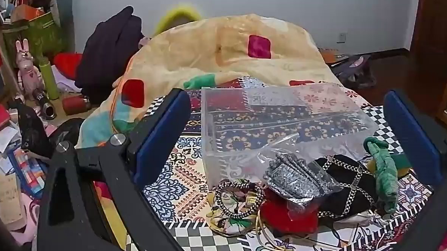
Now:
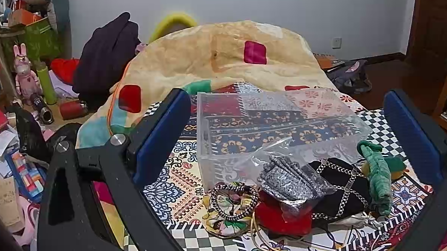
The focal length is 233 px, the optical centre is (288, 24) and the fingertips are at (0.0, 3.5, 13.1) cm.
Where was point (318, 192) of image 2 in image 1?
[324, 190]
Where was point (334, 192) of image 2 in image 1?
[341, 190]
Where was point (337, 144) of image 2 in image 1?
[343, 141]
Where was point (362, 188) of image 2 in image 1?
[369, 186]
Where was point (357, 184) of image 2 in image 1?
[363, 181]
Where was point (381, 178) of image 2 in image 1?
[388, 175]
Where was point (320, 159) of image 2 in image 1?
[326, 156]
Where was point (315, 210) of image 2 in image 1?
[321, 208]
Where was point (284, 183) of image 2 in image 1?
[291, 181]
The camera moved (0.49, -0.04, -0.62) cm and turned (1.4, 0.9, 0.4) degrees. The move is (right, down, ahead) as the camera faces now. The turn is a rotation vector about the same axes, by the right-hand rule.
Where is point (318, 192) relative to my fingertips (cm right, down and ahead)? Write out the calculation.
In image 1: (324, 190)
Lens distortion: too large to triangulate
Depth by eye ≈ 20.6 cm
Right of the camera ≈ 3.3 cm
Down from the camera ≈ 18.6 cm
Offset = (right, down, depth) - fingertips = (3.3, 18.6, 20.6) - (0.0, 3.5, 13.1) = (3.3, 15.1, 7.5) cm
Would the fingertips close on that exact spot? no
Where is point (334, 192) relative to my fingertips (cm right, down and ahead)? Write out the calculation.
In image 1: (341, 190)
Lens distortion: too large to triangulate
Depth by eye ≈ 21.4 cm
Right of the camera ≈ 5.4 cm
Down from the camera ≈ 19.5 cm
Offset = (right, down, depth) - fingertips = (5.4, 19.5, 21.4) - (0.0, 3.5, 13.1) = (5.4, 16.0, 8.3) cm
Would the fingertips close on that exact spot? no
